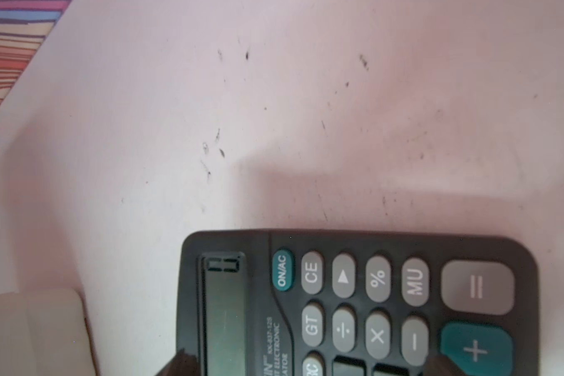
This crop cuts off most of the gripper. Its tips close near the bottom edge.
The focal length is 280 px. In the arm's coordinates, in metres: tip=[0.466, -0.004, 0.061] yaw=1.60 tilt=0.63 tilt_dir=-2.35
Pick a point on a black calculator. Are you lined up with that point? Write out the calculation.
Black calculator: at (363, 309)
Spot straight below the gripper: (338, 347)
Gap right in the picture: about 0.009 m
Gap up in the picture: about 0.015 m
Picture right, in the arm's axes = (cos(yaw), sin(yaw)) = (cos(1.60), sin(1.60)) = (-0.029, 1.000)
Picture up, in the arm's axes = (-sin(yaw), cos(yaw)) = (-1.000, -0.029)
Move = gap right * picture right + gap up * picture up = 0.009 * (-0.029, 1.000) + 0.015 * (-1.000, -0.029) = (-0.015, 0.009) m
Target = tip + move = (0.466, -0.004) + (-0.015, 0.009) = (0.451, 0.005) m
Distance to move = sqrt((-0.015)^2 + 0.009^2) = 0.017 m
Lined up (within 0.02 m)? 0.017 < 0.02, so yes
